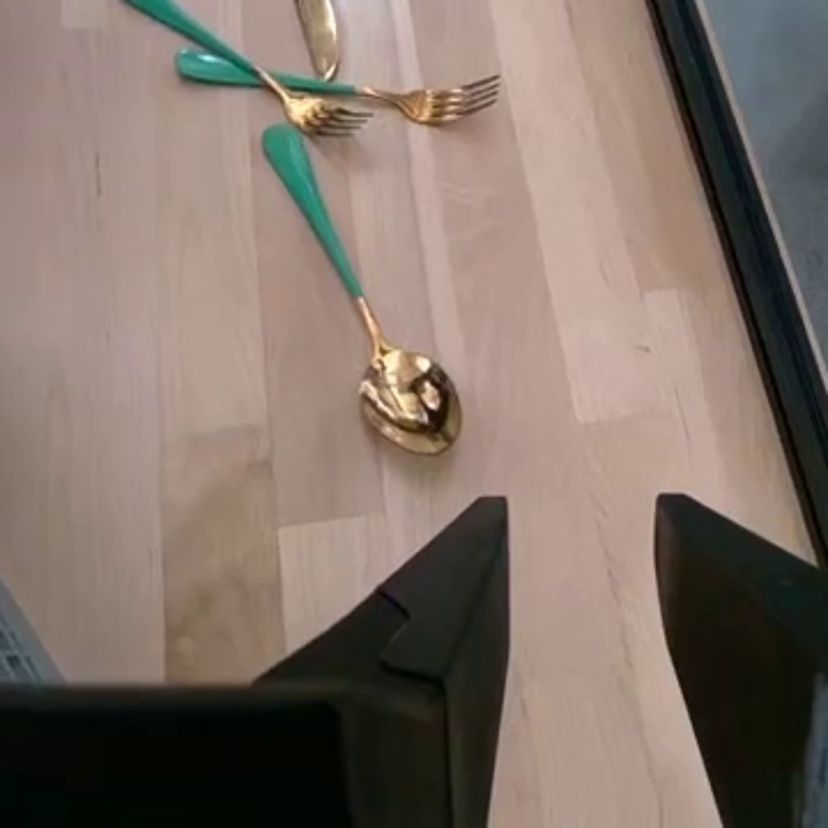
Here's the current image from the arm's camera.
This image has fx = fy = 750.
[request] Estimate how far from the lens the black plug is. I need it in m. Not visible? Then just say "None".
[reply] None
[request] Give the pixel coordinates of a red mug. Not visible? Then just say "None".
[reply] None
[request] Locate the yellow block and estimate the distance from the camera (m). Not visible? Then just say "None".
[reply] None
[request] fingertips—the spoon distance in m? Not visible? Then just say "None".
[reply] The spoon is located 0.229 m from the end effector's fingertips.
